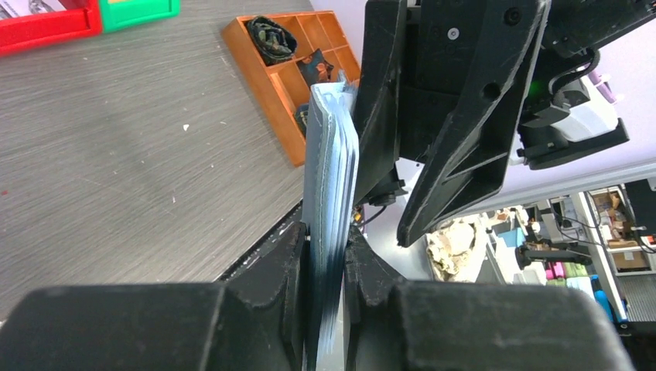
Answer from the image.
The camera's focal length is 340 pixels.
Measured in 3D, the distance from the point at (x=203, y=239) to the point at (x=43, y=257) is 163 millimeters.
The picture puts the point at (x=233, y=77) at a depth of 548 millimeters.
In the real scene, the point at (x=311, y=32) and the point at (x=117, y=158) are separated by 518 millimeters, point to point.
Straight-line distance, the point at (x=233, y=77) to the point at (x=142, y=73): 150 millimeters.
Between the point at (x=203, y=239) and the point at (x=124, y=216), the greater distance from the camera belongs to the point at (x=203, y=239).
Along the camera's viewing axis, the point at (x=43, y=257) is 306 millimeters out.
